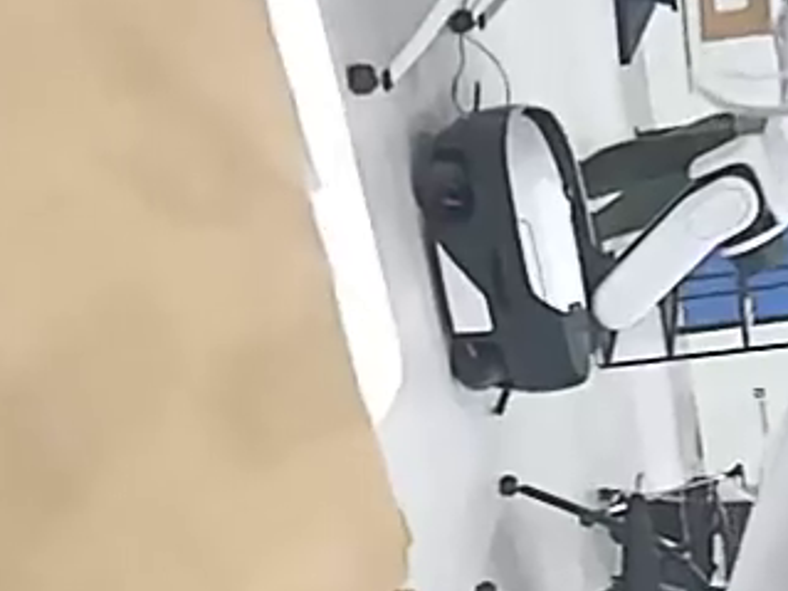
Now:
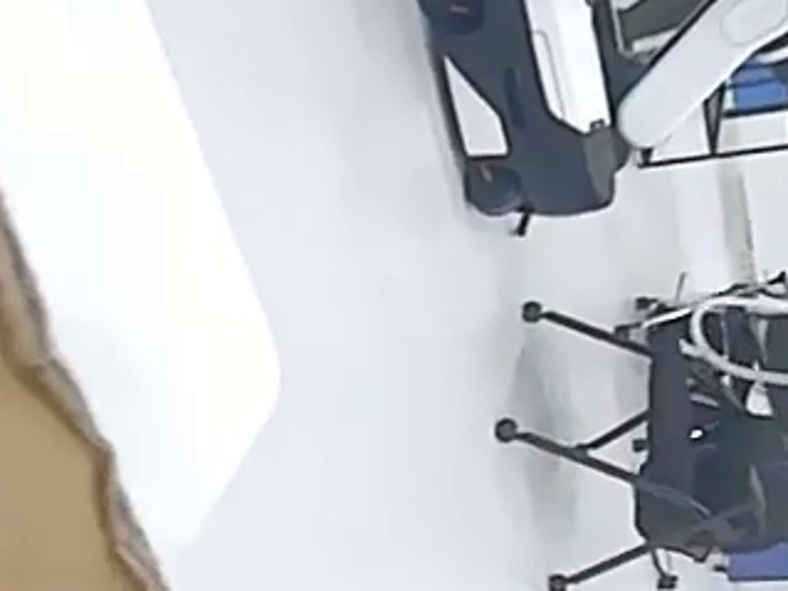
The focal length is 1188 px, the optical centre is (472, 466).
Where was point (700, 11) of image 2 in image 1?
[665, 212]
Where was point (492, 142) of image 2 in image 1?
[478, 320]
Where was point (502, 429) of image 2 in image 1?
out of view
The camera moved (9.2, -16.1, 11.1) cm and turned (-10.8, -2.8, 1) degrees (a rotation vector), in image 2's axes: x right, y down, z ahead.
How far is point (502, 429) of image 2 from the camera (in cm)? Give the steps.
Same point in image 1: out of view, so can't triangulate
Depth by eye ≈ 297.4 cm
